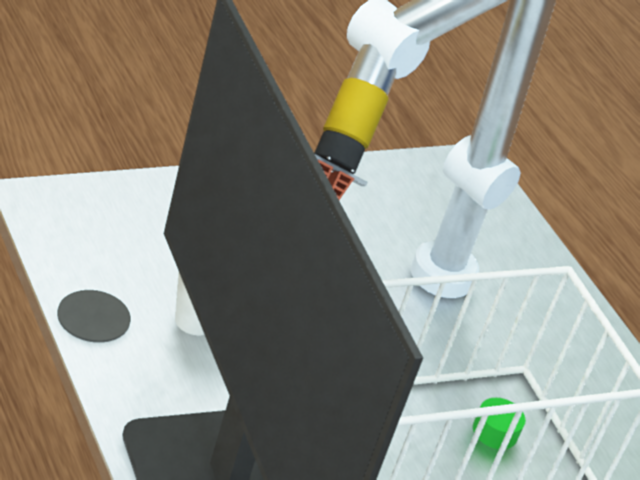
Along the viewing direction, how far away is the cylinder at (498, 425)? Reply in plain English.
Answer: From the look of it, the cylinder at (498, 425) is 2.01 metres from the camera.
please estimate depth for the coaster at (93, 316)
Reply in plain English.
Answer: Relative to the camera, the coaster at (93, 316) sits at a depth of 2.02 metres.
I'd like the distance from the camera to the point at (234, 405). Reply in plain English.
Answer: Looking through the camera, the point at (234, 405) is about 1.76 metres away.
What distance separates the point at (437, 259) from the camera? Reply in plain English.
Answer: The scene depth at the point at (437, 259) is 2.22 metres.
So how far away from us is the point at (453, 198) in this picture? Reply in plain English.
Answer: The scene depth at the point at (453, 198) is 2.16 metres.
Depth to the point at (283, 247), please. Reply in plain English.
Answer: The point at (283, 247) lies at roughly 1.61 metres from the camera.
